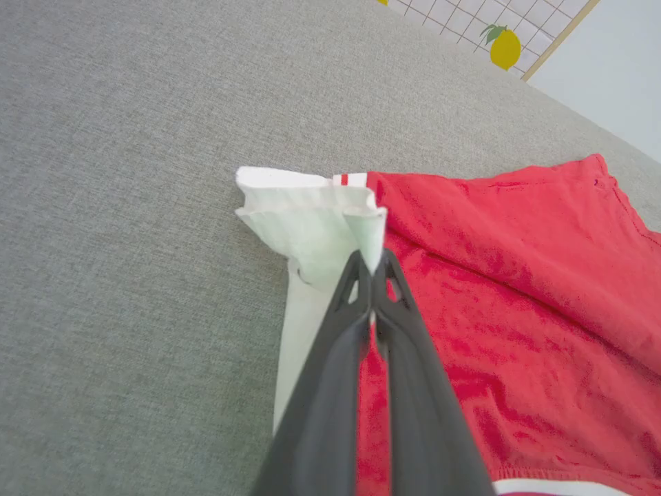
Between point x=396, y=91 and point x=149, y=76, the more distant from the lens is point x=396, y=91.
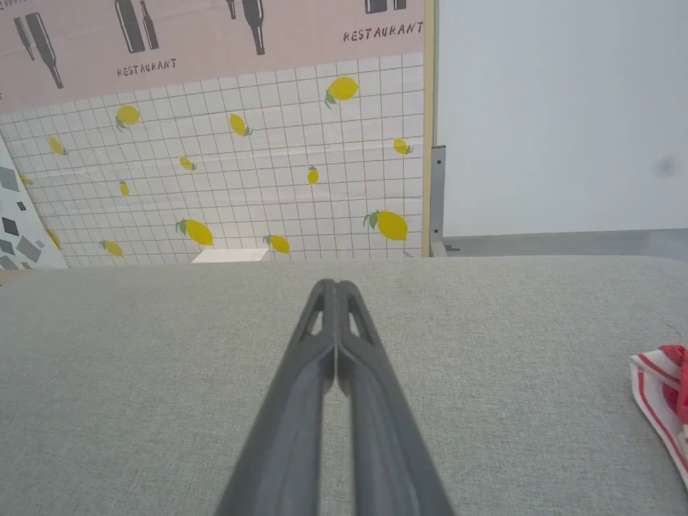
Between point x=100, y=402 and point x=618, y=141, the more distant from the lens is point x=618, y=141.
